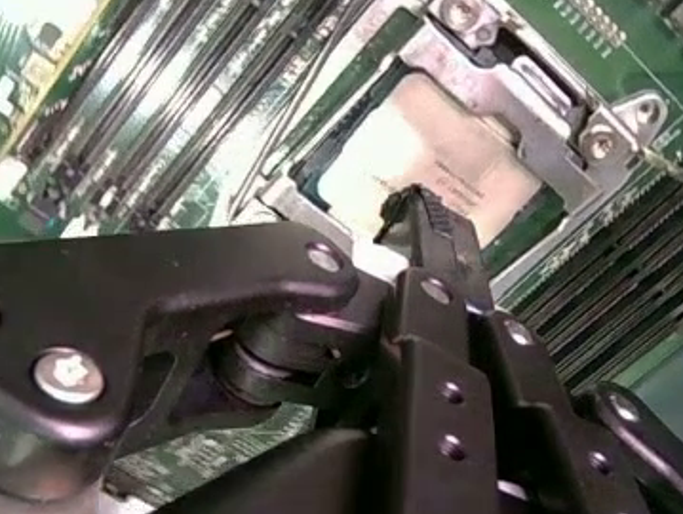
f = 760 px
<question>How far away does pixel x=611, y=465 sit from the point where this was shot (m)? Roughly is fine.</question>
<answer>approximately 0.10 m</answer>
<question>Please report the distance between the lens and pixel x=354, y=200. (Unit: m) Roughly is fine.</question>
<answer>approximately 0.19 m</answer>
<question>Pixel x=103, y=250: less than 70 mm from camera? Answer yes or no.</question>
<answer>no</answer>
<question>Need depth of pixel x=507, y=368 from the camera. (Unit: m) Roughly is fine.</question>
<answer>approximately 0.11 m</answer>
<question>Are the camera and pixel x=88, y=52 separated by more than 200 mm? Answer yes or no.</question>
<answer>no</answer>
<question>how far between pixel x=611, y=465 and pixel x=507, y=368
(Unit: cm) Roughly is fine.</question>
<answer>approximately 2 cm</answer>
